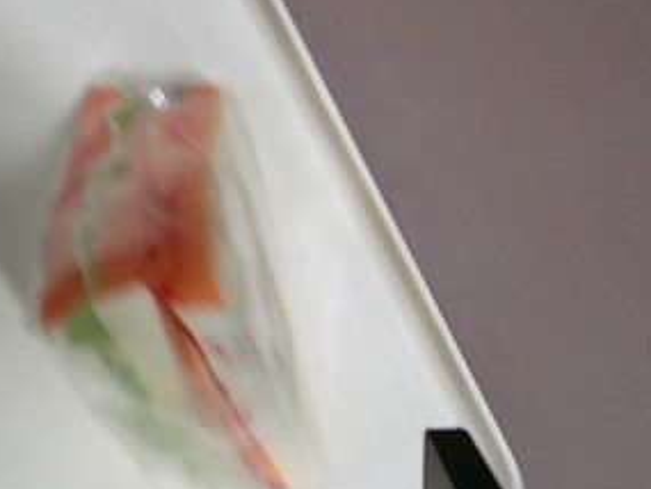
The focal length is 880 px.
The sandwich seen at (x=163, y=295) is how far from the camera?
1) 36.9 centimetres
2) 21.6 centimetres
2) 21.6 centimetres
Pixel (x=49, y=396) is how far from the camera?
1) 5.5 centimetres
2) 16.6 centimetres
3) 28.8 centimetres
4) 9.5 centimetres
3) 28.8 centimetres
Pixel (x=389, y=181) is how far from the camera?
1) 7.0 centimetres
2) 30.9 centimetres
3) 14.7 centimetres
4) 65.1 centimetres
2) 30.9 centimetres
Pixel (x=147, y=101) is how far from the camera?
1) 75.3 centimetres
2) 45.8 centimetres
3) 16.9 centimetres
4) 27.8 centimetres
4) 27.8 centimetres
